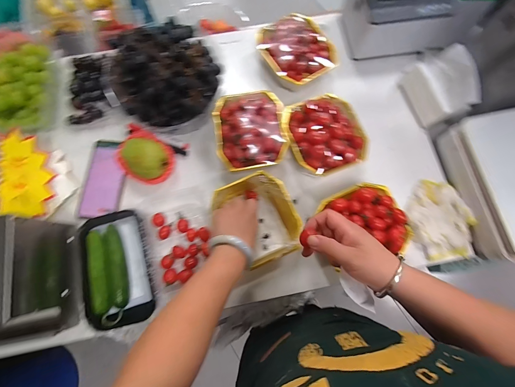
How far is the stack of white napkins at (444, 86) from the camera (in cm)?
51.5
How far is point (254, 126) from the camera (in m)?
0.483
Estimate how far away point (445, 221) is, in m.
0.475
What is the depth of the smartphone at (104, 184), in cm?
51.4
